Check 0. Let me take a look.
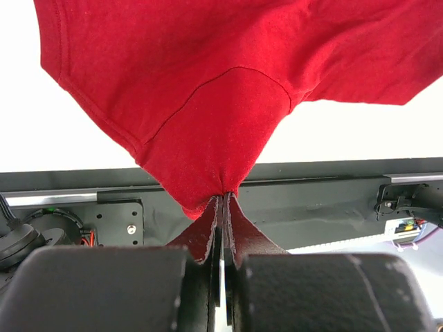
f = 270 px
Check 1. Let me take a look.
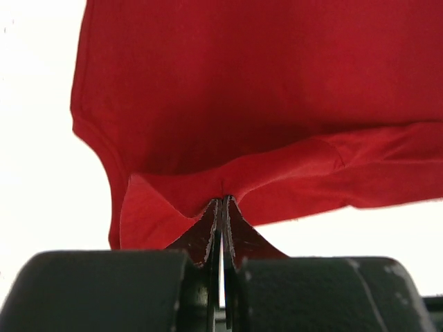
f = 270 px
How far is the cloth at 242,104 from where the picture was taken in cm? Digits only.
28.7
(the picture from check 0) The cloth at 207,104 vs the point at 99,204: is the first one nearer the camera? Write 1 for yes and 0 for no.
1
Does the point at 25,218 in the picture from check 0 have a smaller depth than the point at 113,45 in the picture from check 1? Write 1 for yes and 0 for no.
0
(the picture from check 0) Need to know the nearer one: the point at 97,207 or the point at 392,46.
point at 97,207
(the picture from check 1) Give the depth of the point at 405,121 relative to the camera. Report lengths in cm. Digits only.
31.7
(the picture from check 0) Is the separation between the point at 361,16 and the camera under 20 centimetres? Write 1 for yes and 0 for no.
0
